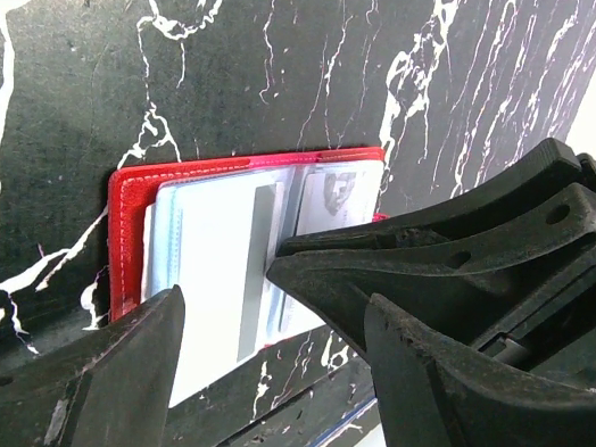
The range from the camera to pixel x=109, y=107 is 5.0 in.
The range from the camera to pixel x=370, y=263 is 6.8 in.
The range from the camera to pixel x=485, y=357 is 3.5 in.
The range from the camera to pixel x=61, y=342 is 5.6 in.
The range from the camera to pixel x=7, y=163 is 4.4 in.
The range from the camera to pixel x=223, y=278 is 6.9 in.
